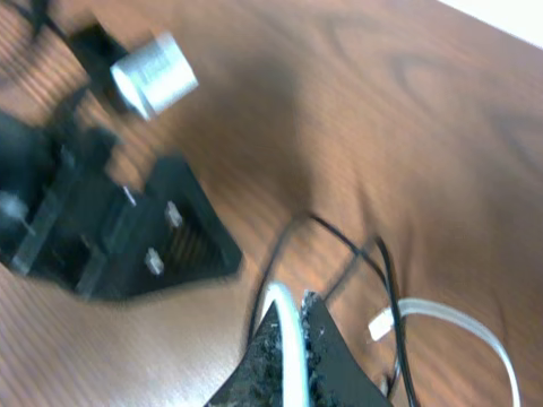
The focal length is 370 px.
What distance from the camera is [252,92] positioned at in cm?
35.6

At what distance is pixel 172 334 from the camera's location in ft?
0.921

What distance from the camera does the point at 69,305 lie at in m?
0.297

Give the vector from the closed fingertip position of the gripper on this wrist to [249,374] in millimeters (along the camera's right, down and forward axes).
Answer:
(-8, -6, -33)

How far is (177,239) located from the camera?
167mm

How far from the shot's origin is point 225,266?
189 millimetres

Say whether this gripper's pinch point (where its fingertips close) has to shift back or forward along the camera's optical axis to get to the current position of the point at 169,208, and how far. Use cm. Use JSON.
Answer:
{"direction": "forward", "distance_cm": 6.5}

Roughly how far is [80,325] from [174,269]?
176 millimetres

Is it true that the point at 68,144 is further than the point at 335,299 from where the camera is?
No

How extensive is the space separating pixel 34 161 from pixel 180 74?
87 mm

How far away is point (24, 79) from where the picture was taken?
39.1 cm

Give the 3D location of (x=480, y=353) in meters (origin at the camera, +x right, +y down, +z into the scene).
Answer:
(0.149, 0.107, 0.254)

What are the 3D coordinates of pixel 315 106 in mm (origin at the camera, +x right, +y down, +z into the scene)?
(41, -91, 343)

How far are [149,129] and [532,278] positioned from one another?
0.348 meters

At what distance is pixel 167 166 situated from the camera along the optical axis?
6.35 inches

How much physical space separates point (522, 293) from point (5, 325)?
40.0 centimetres

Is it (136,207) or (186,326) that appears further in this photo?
(186,326)

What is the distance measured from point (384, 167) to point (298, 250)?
10.4 cm

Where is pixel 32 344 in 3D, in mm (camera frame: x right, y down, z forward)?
(-184, 109, 289)

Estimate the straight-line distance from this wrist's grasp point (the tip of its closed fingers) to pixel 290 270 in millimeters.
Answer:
195

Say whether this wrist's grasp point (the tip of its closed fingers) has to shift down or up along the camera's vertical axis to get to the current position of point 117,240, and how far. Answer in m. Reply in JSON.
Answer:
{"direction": "up", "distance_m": 0.020}

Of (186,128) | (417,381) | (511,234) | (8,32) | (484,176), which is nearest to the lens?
(417,381)

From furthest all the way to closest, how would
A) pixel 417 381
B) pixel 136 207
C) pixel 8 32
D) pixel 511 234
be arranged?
pixel 8 32 > pixel 511 234 > pixel 417 381 > pixel 136 207

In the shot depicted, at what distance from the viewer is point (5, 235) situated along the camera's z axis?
14.8 centimetres

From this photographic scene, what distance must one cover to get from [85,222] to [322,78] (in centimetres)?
27.3

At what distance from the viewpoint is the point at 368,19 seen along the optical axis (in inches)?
14.83

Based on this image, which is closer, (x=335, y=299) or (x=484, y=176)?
(x=335, y=299)
